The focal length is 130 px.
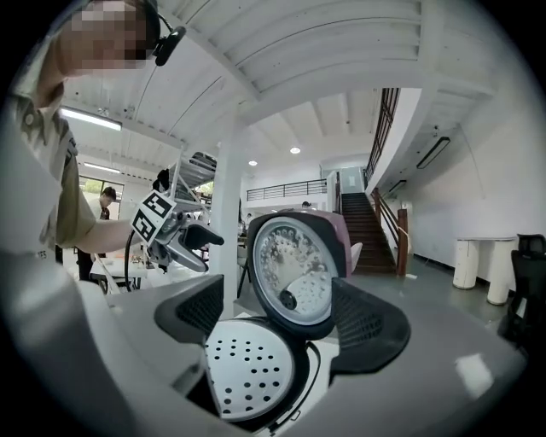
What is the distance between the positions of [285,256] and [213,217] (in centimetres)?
129.1

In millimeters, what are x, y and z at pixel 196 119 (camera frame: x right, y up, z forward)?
(-1318, 1582, 1623)

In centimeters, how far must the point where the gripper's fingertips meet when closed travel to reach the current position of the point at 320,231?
11.0

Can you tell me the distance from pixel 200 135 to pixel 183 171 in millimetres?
1187

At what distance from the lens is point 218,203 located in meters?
1.31

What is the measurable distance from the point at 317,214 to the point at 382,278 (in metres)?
2.73

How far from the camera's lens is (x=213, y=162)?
1453mm

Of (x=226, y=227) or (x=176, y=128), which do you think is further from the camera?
(x=176, y=128)

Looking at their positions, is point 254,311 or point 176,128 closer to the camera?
point 254,311

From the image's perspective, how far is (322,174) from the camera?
652.3cm

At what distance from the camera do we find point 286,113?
4619mm

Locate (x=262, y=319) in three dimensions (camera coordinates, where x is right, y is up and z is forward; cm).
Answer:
(-3.7, -27.4, 28.0)

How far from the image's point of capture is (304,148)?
21.834ft

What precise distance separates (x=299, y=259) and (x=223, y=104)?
220.2cm

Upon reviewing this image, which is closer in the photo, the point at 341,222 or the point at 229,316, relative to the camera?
the point at 341,222

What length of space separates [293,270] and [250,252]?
136 mm

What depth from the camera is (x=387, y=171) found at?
8.097 ft

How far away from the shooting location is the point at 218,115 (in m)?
1.63

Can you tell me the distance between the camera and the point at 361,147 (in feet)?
17.32

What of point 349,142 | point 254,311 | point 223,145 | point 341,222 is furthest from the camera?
point 349,142

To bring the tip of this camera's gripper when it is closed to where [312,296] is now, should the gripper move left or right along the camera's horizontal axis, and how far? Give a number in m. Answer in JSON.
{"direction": "right", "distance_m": 0.074}

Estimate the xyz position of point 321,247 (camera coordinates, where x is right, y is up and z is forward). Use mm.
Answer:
(69, -50, 188)

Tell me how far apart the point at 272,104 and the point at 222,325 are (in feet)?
6.17

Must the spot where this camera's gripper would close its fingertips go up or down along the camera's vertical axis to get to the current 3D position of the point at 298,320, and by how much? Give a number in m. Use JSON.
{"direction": "down", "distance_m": 0.171}

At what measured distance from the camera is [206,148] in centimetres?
209.9

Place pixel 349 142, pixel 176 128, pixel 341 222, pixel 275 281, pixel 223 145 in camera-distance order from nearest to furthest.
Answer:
pixel 341 222 < pixel 275 281 < pixel 223 145 < pixel 176 128 < pixel 349 142

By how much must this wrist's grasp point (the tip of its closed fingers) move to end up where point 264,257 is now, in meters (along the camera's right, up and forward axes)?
(-0.022, -0.053, 0.205)
